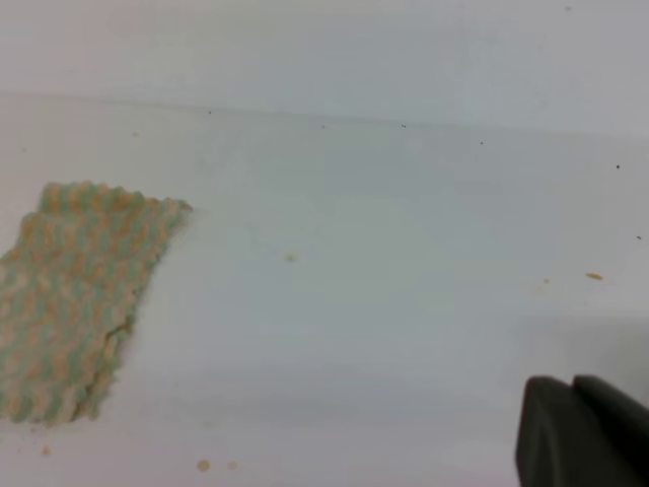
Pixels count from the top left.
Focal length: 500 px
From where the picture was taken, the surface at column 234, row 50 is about 444 mm away.
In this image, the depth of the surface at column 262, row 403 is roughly 273 mm.
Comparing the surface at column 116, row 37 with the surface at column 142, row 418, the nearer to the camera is the surface at column 142, row 418.
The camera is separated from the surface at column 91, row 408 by 255 mm.
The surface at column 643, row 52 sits 437 mm from the camera.
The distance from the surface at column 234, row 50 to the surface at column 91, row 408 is 317 mm.
